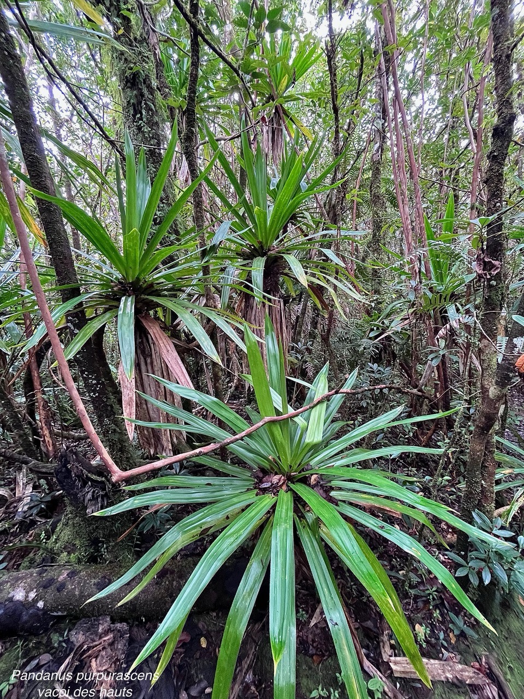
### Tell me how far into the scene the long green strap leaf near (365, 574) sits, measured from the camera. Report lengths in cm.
114.9 centimeters

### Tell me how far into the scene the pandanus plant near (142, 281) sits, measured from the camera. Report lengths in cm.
183.1 centimeters

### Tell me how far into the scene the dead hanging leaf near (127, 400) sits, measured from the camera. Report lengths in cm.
152.2 centimeters

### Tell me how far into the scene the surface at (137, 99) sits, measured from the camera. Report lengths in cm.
231.8 centimeters

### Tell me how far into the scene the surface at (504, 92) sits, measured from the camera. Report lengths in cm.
140.6 centimeters

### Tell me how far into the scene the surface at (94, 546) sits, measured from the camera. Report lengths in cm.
171.5 centimeters

